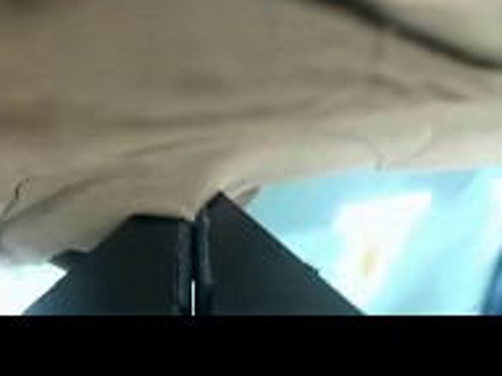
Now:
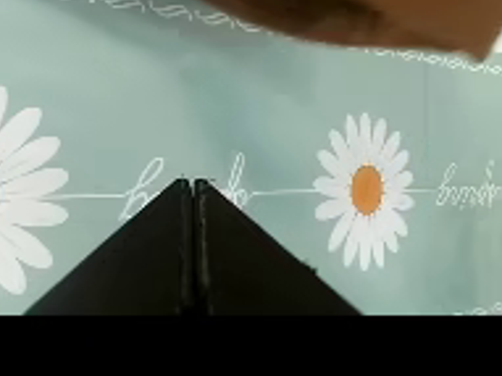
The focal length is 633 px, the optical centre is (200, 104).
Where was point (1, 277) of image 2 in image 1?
out of view
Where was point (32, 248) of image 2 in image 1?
out of view
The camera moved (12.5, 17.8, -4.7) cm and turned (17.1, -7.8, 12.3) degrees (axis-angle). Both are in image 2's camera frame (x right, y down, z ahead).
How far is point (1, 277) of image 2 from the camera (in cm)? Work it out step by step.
Match in image 1: out of view, so can't triangulate
Depth by eye: about 32.1 cm
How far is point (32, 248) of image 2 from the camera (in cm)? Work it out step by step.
Match in image 1: out of view, so can't triangulate
Depth by eye: about 33.2 cm
